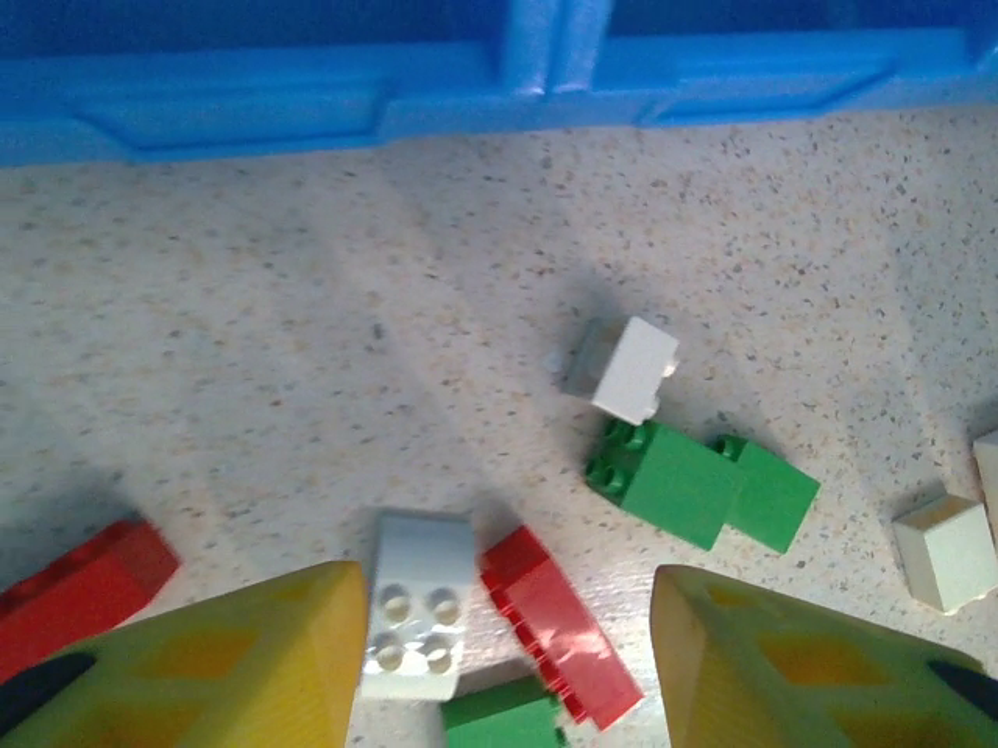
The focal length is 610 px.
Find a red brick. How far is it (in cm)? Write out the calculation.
Position in the image: (560, 625)
Opposite edges: (498, 543), (617, 719)
Size in the image = √((617 - 498)² + (719 - 543)²) = 212 px
Actual size ≈ 7.0 cm
Depth = focal length · actual size / size in the image = 610 · 7.0 / 212 = 20.1 cm
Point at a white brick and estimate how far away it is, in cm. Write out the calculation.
Position in the image: (418, 605)
Opposite edges: (413, 698), (428, 513)
Size in the image = √((428 - 413)² + (698 - 513)²) = 186 px
Actual size ≈ 6.1 cm
Depth = focal length · actual size / size in the image = 610 · 6.1 / 186 = 20.0 cm
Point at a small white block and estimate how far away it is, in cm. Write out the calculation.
Position in the image: (637, 368)
Opposite edges: (599, 408), (642, 319)
Size in the image = √((642 - 599)² + (408 - 319)²) = 99 px
Actual size ≈ 3.2 cm
Depth = focal length · actual size / size in the image = 610 · 3.2 / 99 = 19.7 cm
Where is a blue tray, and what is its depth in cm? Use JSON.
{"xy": [314, 94], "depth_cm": 15.3}
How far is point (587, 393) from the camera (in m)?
0.201
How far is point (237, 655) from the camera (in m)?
0.068
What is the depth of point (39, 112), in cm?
13.7
